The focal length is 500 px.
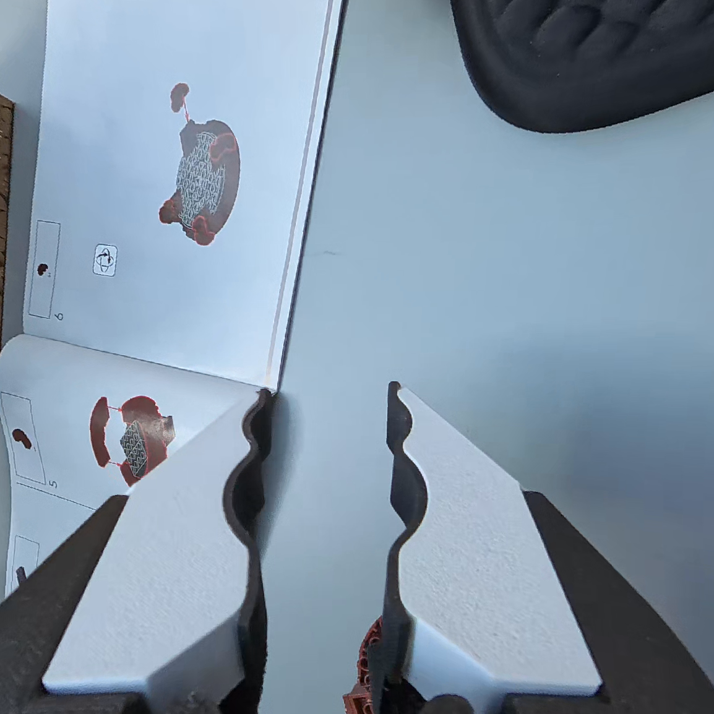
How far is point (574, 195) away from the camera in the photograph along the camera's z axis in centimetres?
20.9

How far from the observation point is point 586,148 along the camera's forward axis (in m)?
0.209

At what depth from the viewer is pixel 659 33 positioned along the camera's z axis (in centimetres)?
18.7

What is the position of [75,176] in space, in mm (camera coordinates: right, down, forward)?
(-158, -95, 291)

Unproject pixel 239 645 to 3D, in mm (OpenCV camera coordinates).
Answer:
(-17, 42, 65)

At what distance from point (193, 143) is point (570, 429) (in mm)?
224

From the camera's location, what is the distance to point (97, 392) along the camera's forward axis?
25.5cm

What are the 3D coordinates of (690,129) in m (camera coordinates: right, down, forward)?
(0.117, -0.076, 0.198)

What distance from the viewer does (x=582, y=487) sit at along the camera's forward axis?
0.196 metres

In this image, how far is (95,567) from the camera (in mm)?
72

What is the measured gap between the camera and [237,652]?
0.065 metres

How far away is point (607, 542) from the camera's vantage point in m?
0.191

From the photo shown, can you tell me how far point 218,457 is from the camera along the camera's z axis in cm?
10.0
